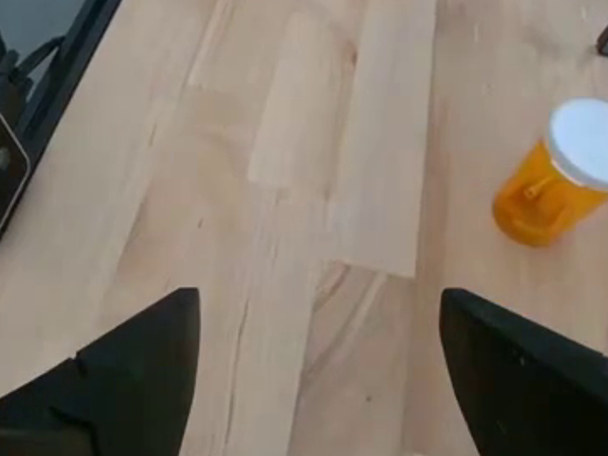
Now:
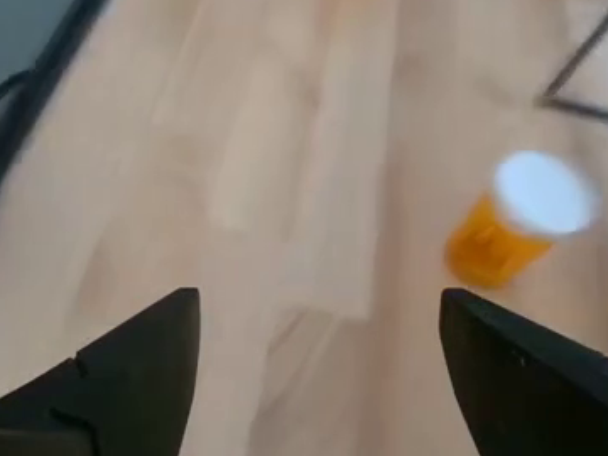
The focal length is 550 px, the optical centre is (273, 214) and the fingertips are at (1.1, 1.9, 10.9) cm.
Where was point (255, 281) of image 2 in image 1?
[297, 240]
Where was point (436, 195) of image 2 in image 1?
[482, 148]
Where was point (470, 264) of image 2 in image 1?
[518, 220]
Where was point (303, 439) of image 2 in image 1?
[350, 395]
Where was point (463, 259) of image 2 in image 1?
[511, 215]
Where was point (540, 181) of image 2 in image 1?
[595, 131]
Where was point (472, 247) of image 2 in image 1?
[520, 202]
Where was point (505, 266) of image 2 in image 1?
[556, 221]
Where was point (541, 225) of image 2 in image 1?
[595, 177]
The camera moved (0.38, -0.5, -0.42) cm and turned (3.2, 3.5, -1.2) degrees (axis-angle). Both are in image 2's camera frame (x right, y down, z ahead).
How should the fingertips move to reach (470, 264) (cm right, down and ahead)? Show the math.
Same point in image 1: (518, 220)
Lens distortion: small
Without the rotation = (518, 220) rotated by (-3.2, -3.5, 1.2) degrees = (479, 255)
Parallax in x = 479 - 470 = 9 px, too small to triangulate
Estimated depth ≈ 28.2 cm
Right of the camera = (x - centre x) × depth / focal length = (470 - 273) × 28.2 / 550 = 10.1 cm
Down from the camera = (y - centre y) × depth / focal length = (264 - 214) × 28.2 / 550 = 2.6 cm
Offset = (right, down, depth) - fingertips = (10.1, 2.6, 28.2) - (1.1, 1.9, 10.9) = (9.0, 0.7, 17.3) cm
Between the fingers? no
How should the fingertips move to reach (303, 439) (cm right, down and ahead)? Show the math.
Same point in image 1: (350, 395)
Lens distortion: small
Without the rotation = (350, 395) rotated by (-3.2, -3.5, 1.2) degrees = (313, 430)
Parallax in x = 313 - 303 = 10 px
Pixels from centre = 313 - 273 = 40 px
Depth = (focal length × move right - pixels from centre × move ahead) / parallax = (550 × 0.38 - 40 × (-0.42)) / 10 = (209 - (-16.8)) / 10 = 225.8 / 10 = 22.6 cm
Right of the camera = (x - centre x) × depth / focal length = (303 - 273) × 22.6 / 550 = 1.2 cm
Down from the camera = (y - centre y) × depth / focal length = (439 - 214) × 22.6 / 550 = 9.2 cm
Offset = (right, down, depth) - fingertips = (1.2, 9.2, 22.6) - (1.1, 1.9, 10.9) = (0.1, 7.3, 11.7) cm
Between the fingers? no
